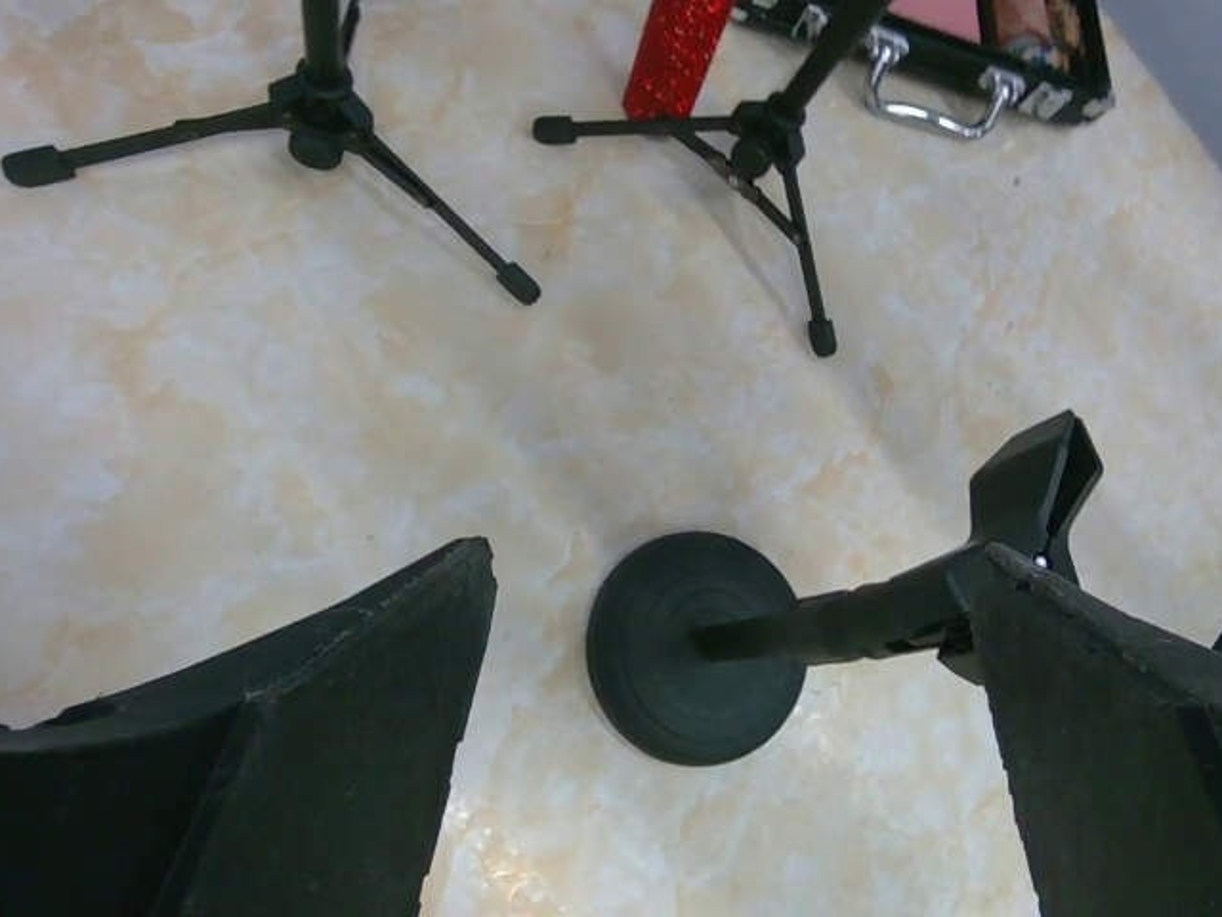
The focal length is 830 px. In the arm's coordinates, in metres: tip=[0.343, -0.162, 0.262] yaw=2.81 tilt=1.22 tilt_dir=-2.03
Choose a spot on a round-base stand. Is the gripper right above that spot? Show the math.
Round-base stand: at (695, 707)
Where the gripper would land: (534, 667)
Error right in the image ≈ 0.072 m
Error up in the image ≈ -0.016 m
Image right, in the arm's axes = (cos(yaw), sin(yaw)) = (cos(2.81), sin(2.81)) = (-0.946, 0.326)
Image up, in the arm's axes = (-sin(yaw), cos(yaw)) = (-0.326, -0.946)
Move = error right · image right + error up · image up = 0.072 · (-0.946, 0.326) + (-0.016) · (-0.326, -0.946) = (-0.063, 0.039) m
Target = tip + move = (0.343, -0.162) + (-0.063, 0.039) = (0.280, -0.123) m
Length of the move = √((-0.063)² + 0.039²) = 0.074 m
Lined up (within 0.02 m)? 0.074 ≥ 0.02, so no
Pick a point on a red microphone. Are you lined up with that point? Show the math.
Red microphone: at (661, 58)
Where the gripper would land: (534, 667)
Error right in the image ≈ 0.032 m
Error up in the image ≈ 0.301 m
Image right, in the arm's axes = (cos(yaw), sin(yaw)) = (cos(2.81), sin(2.81)) = (-0.946, 0.326)
Image up, in the arm's axes = (-sin(yaw), cos(yaw)) = (-0.326, -0.946)
Move = error right · image right + error up · image up = 0.032 · (-0.946, 0.326) + 0.301 · (-0.326, -0.946) = (-0.128, -0.274) m
Target = tip + move = (0.343, -0.162) + (-0.128, -0.274) = (0.215, -0.436) m
Length of the move = √((-0.128)² + (-0.274)²) = 0.302 m
Lined up (within 0.02 m)? 0.302 ≥ 0.02, so no
